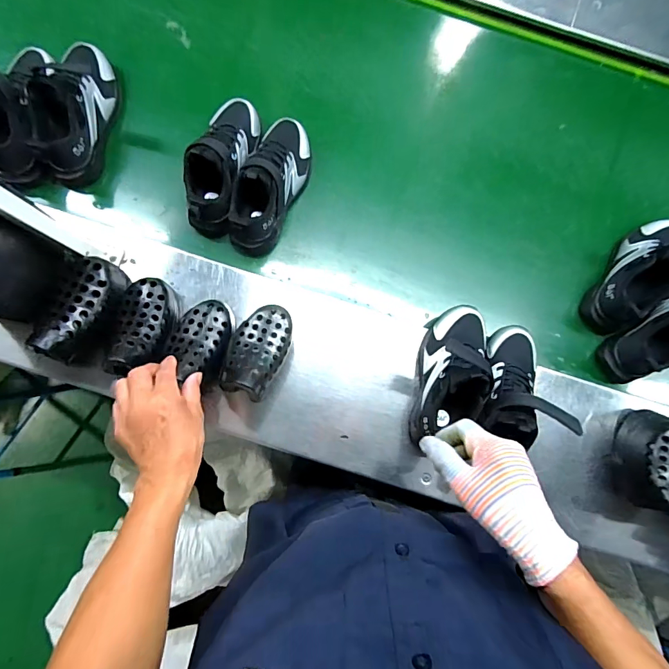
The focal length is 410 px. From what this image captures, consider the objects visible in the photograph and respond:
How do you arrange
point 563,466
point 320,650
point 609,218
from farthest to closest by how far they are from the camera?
point 609,218
point 563,466
point 320,650

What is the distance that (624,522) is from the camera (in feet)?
1.952

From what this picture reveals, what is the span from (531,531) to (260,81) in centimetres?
73.8

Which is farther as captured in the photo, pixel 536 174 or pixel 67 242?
pixel 536 174

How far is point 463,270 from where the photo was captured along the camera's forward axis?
2.210 ft

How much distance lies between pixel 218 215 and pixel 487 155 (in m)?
0.452

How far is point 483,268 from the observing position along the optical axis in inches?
26.47

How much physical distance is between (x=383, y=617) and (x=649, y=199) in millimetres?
775

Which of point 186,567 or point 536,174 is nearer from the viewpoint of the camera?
point 536,174

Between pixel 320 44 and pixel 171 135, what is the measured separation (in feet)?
0.970

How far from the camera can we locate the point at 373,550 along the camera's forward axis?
13.75 inches

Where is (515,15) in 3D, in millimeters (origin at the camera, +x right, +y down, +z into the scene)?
(312, -548, 703)

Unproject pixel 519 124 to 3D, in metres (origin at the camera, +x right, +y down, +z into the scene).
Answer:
(0.311, -0.353, 0.686)

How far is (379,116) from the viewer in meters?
0.674

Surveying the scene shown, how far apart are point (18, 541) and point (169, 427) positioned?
5.236 ft

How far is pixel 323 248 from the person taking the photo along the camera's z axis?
2.179 feet

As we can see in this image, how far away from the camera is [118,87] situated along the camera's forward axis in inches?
25.74

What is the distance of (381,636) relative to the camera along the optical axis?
26.4cm

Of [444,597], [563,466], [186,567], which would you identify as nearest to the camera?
[444,597]

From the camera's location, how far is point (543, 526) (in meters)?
0.363

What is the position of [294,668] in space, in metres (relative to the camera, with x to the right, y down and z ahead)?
(-0.023, 0.194, 0.237)

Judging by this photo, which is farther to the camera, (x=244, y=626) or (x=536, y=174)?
(x=536, y=174)

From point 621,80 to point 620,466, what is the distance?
645 millimetres
